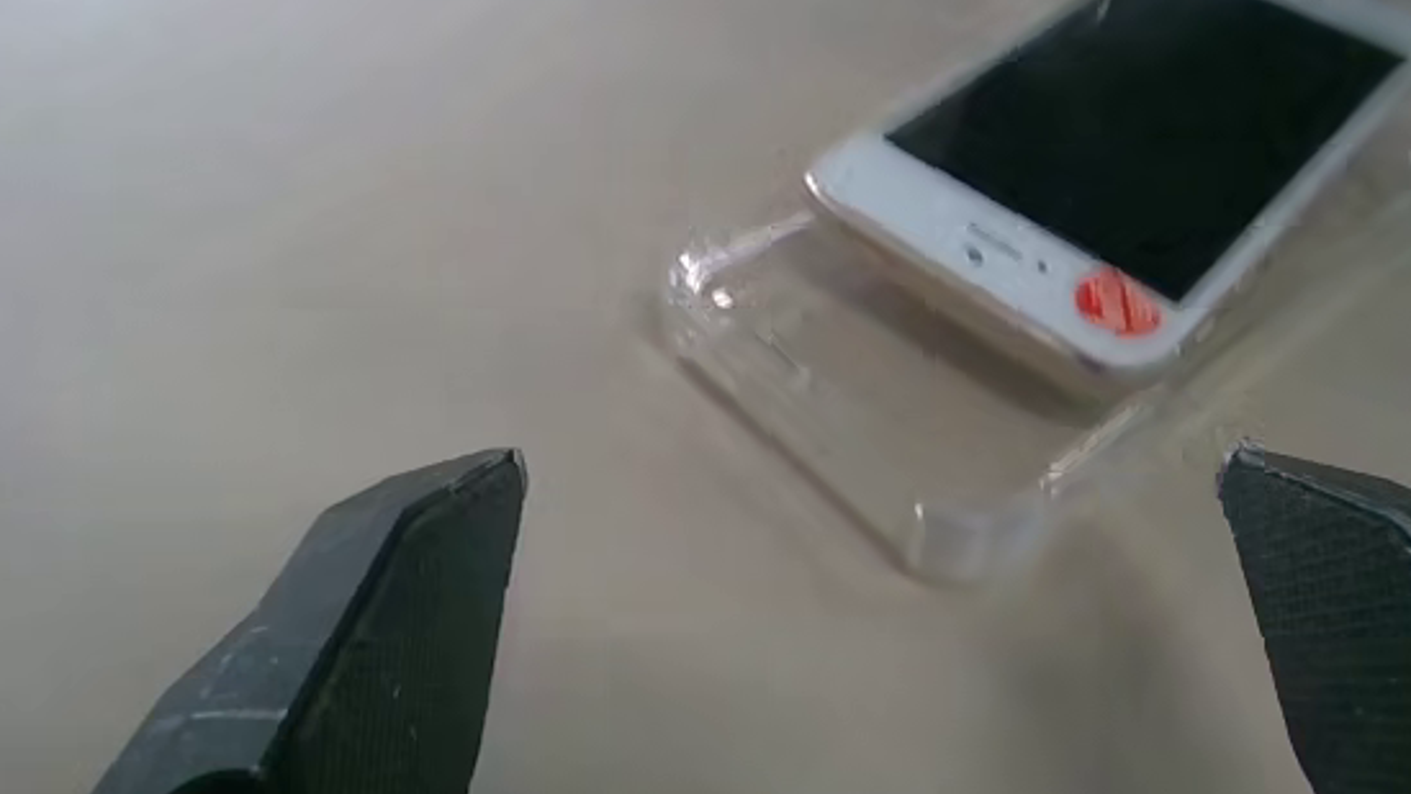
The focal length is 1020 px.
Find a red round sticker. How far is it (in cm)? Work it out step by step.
Location: (1111, 301)
Edge pixels: (1089, 278), (1144, 333)
Size in pixels = √((1144 − 1089)² + (333 − 278)²) = 78 px
Real size ≈ 1.1 cm
Distance from the camera = focal length × real size / size in pixels = 1020 × 1.1 / 78 = 14.4 cm
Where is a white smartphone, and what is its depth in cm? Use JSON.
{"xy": [1065, 237], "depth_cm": 14.2}
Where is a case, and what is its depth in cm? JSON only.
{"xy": [944, 445], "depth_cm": 13.4}
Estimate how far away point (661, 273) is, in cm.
15.3
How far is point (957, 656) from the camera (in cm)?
11.4
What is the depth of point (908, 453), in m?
0.13
